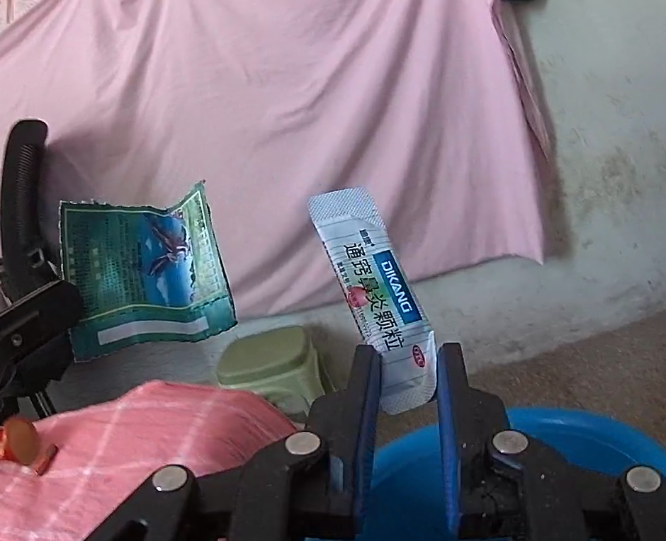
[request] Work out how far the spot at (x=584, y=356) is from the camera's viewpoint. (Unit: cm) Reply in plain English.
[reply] Measured from the camera, the spot at (x=584, y=356) is 110.4 centimeters away.
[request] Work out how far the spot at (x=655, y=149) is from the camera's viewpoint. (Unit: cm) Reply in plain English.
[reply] Measured from the camera, the spot at (x=655, y=149) is 101.1 centimeters away.
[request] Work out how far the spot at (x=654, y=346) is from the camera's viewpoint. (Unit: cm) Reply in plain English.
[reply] Measured from the camera, the spot at (x=654, y=346) is 101.0 centimeters away.
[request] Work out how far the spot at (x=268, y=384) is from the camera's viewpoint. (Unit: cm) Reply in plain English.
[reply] Measured from the camera, the spot at (x=268, y=384) is 95.3 centimeters away.
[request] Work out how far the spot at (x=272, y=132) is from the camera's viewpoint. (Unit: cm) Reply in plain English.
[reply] Measured from the camera, the spot at (x=272, y=132) is 104.8 centimeters away.
